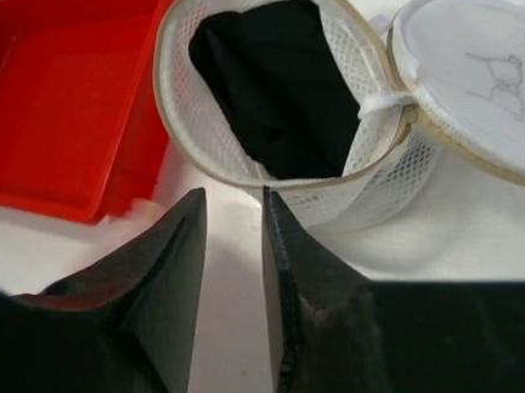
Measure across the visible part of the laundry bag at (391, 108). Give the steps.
True span: about 15.5 cm
Edge pixels: (372, 223), (409, 2)
Span in pixels = sqrt((409 - 372)^2 + (223 - 2)^2) = 224 px
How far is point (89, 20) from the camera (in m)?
0.653
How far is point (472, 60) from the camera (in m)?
0.296
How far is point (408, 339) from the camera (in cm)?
3.1
